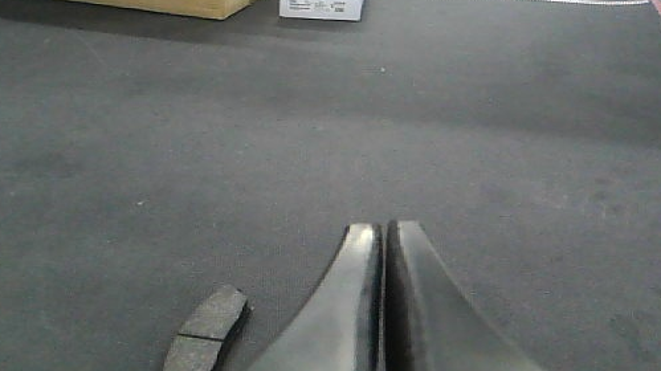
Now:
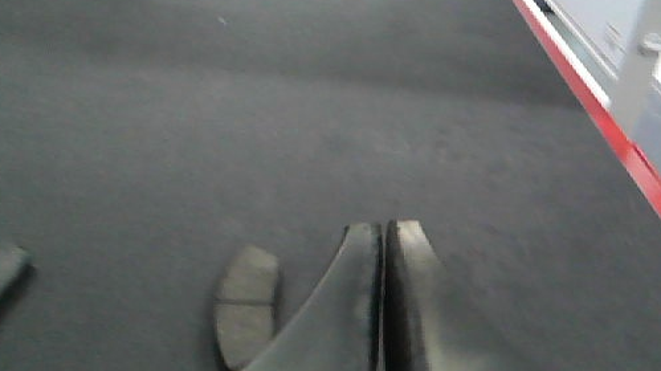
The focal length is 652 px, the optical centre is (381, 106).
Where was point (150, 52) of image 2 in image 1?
[322, 103]
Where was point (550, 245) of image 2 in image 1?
out of view
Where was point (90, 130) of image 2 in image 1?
[280, 181]
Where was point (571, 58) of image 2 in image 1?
out of view
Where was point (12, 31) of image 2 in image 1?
[209, 87]
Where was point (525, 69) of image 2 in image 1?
out of view
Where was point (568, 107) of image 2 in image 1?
out of view
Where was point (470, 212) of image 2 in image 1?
[636, 270]
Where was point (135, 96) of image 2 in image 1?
[314, 147]
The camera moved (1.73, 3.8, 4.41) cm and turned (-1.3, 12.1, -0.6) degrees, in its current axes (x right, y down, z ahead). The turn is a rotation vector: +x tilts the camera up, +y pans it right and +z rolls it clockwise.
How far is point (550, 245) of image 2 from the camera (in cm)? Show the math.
Match in image 1: out of view, so can't triangulate
Depth by eye ≈ 51.0 cm
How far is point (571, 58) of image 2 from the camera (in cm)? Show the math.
Match in image 1: out of view, so can't triangulate
Depth by eye ≈ 92.1 cm
